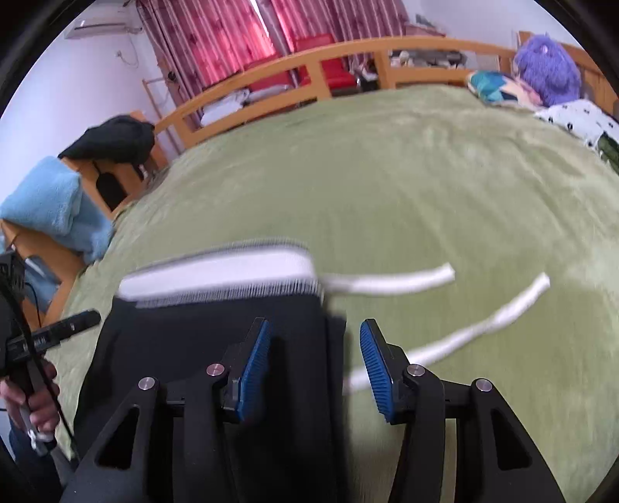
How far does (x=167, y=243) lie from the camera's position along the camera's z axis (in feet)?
1.333

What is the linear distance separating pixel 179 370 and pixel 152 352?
0.136ft

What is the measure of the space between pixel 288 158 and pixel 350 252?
34.0 cm

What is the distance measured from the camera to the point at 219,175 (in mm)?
570

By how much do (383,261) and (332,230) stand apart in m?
0.082

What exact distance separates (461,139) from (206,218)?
52.7 centimetres

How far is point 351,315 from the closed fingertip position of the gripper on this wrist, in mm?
75

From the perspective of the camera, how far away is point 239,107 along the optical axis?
58.66 inches

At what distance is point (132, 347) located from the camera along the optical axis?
0.166 metres

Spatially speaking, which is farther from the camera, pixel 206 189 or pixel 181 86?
pixel 181 86

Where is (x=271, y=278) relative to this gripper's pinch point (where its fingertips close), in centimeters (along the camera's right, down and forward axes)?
(-3.1, -2.6, 3.4)

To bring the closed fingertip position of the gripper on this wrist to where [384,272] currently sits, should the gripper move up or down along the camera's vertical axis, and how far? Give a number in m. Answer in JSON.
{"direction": "up", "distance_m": 0.028}

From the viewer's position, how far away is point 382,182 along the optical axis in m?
0.323

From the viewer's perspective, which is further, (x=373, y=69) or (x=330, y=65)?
(x=330, y=65)

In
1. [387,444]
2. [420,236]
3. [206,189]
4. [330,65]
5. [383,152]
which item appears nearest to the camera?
[387,444]

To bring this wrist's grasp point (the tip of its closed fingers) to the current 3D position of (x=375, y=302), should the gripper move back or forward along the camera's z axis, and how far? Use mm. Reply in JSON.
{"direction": "forward", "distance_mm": 70}

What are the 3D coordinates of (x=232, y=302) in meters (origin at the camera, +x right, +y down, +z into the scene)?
(-0.058, 0.028, 0.160)

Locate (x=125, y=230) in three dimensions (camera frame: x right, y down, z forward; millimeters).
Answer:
(-624, -111, 601)

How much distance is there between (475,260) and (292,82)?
2.112 meters

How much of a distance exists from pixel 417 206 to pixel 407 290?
0.128 m

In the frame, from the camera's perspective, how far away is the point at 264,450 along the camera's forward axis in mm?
93

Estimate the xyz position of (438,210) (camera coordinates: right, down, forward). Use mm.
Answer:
(149, -63, 254)

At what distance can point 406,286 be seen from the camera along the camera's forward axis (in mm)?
199

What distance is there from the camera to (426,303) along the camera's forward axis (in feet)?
0.595

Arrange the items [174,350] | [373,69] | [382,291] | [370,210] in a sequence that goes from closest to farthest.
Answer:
[174,350], [382,291], [370,210], [373,69]

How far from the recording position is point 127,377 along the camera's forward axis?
0.151m

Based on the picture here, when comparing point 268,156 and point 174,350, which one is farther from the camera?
point 268,156
